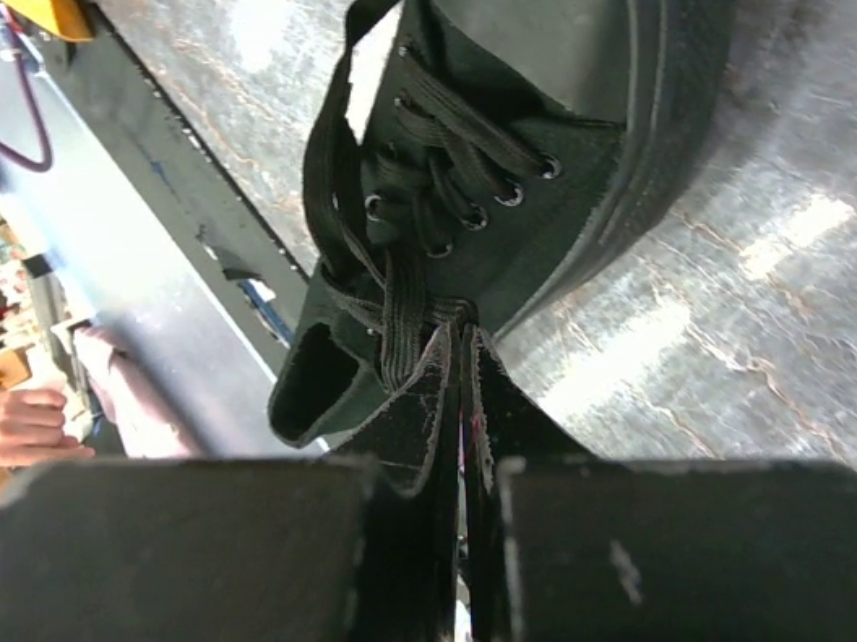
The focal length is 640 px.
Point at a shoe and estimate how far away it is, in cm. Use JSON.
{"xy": [536, 130], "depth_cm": 14.9}
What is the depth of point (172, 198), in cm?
42.4
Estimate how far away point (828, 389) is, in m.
0.175
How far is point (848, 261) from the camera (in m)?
0.158
